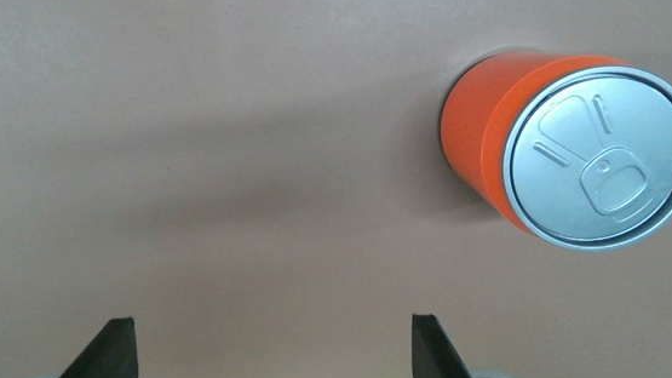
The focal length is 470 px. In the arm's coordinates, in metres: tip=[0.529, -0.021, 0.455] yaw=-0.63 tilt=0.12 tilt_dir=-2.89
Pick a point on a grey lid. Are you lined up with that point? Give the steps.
Grey lid: at (597, 175)
Spot straight below the gripper: (321, 124)
Offset right in the picture ≈ 0.244 m
Offset up in the picture ≈ -0.012 m
Picture right, in the arm's axes = (cos(yaw), sin(yaw)) = (cos(-0.63), sin(-0.63)) = (0.808, -0.589)
Picture up, in the arm's axes = (-sin(yaw), cos(yaw)) = (0.589, 0.808)
Move = offset right × picture right + offset up × picture up = 0.244 × (0.808, -0.589) + (-0.012) × (0.589, 0.808) = (0.190, -0.153) m
Target = tip + move = (0.529, -0.021) + (0.190, -0.153) = (0.719, -0.174) m
Length of the move = √(0.190² + (-0.153)²) = 0.244 m
Lined up (within 0.02 m)? 0.244 ≥ 0.02, so no
